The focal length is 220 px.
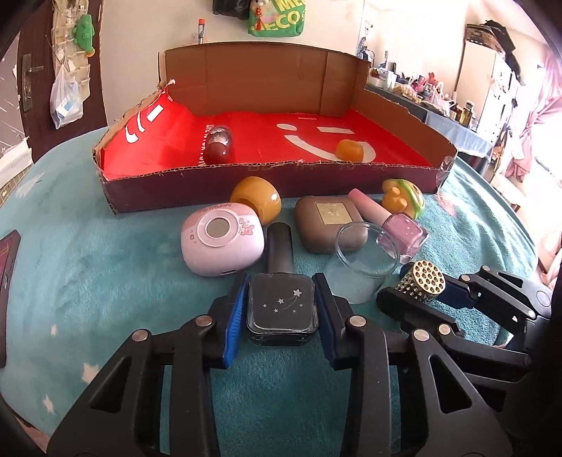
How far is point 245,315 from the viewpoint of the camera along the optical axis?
0.322 feet

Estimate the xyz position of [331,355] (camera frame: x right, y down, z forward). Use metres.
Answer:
(0.019, 0.048, 0.068)

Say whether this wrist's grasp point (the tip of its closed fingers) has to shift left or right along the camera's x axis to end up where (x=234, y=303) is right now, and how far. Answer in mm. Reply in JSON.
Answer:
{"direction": "left", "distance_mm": 19}

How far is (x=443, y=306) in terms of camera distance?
11.7 cm

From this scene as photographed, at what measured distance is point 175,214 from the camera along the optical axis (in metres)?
0.160

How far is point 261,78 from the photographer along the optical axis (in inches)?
12.41

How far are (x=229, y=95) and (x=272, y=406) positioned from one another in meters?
0.408

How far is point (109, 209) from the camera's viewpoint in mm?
156

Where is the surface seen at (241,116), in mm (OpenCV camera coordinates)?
(-63, -183, 333)

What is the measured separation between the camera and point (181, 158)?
216 mm

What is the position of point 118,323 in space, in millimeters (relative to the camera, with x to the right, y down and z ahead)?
(-93, 58, 90)

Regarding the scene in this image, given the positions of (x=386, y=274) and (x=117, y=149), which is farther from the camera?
(x=117, y=149)

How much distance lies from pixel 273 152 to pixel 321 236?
141mm

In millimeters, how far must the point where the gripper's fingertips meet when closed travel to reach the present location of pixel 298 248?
29

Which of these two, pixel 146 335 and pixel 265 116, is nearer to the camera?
pixel 146 335

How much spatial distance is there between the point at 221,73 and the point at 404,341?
405 millimetres

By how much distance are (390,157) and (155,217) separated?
0.988ft

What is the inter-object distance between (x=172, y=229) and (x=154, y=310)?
65mm

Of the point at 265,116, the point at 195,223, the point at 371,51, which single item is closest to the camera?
the point at 195,223

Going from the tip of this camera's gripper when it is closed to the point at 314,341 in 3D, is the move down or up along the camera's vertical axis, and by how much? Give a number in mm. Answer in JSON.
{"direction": "down", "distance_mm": 27}

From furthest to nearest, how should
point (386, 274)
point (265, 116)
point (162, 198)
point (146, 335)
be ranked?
point (265, 116) > point (162, 198) > point (386, 274) > point (146, 335)

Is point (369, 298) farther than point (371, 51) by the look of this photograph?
No

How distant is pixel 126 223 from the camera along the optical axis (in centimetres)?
14.7

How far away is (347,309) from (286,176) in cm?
10.6

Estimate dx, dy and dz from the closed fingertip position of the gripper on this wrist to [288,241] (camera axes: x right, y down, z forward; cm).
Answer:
(0.6, -2.4, 0.4)

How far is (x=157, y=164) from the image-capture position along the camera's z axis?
189 millimetres

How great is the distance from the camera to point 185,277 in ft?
0.400
